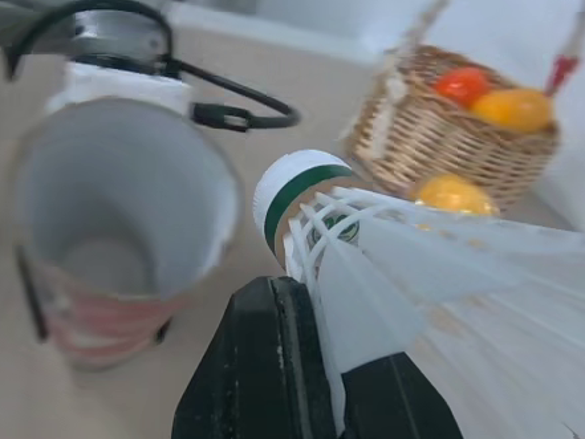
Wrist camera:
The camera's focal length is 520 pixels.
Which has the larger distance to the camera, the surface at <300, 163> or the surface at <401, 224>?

the surface at <300, 163>

